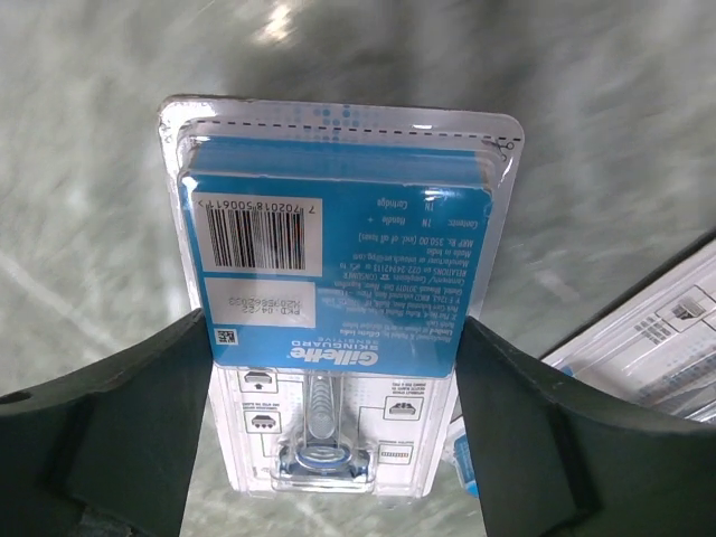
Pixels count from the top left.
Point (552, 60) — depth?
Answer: About 11.2 centimetres from the camera.
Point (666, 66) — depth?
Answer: About 11.3 centimetres from the camera.
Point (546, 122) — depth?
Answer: About 12.1 centimetres from the camera.
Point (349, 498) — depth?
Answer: About 23.6 centimetres from the camera.
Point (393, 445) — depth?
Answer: About 18.9 centimetres from the camera.
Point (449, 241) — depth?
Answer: About 11.0 centimetres from the camera.
